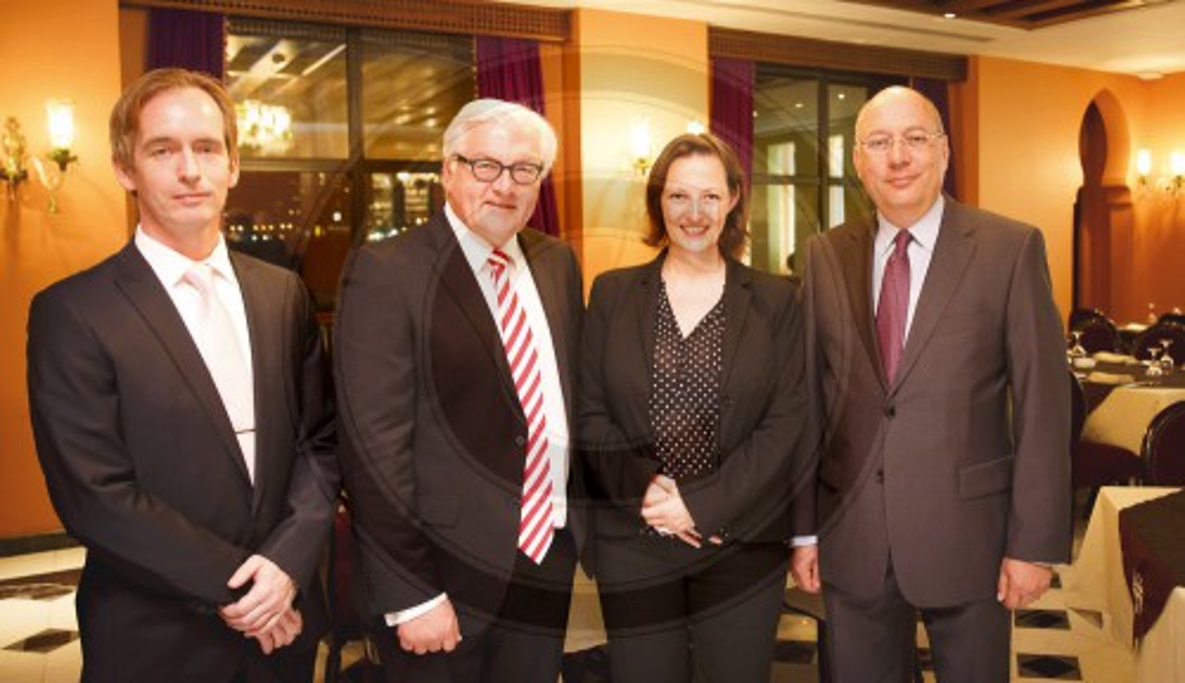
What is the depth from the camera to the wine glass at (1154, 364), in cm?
610.0
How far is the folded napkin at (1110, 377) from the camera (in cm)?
590.0
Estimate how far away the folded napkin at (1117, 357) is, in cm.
675.6
